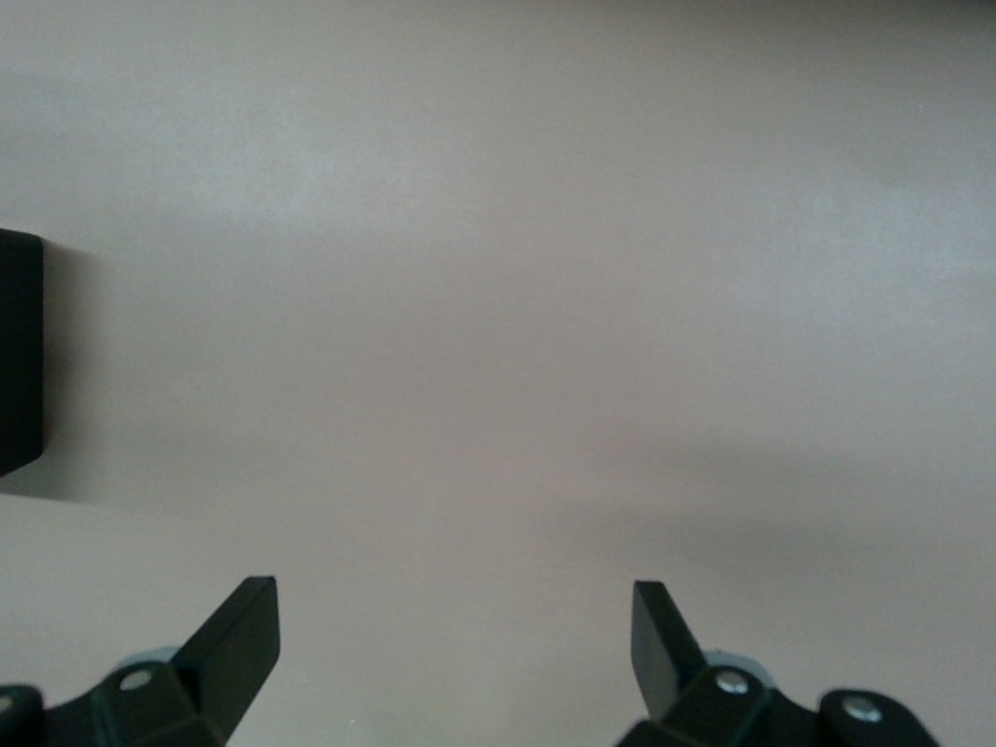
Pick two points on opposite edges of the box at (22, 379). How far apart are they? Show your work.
Physical size ≈ 22.0 cm
Endpoints: (22, 232), (22, 466)
Size in pixels = 466 - 232 = 234 px
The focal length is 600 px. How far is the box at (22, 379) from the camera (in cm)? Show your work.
Depth = focal length · physical size / size in pixels = 600 · 22.0 / 234 = 56.4 cm
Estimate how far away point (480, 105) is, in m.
0.535
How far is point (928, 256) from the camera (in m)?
0.543
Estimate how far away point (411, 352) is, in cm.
57.2
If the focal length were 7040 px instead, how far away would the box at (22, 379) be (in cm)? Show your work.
Depth = focal length · physical size / size in pixels = 7040 · 22.0 / 234 = 661.9 cm
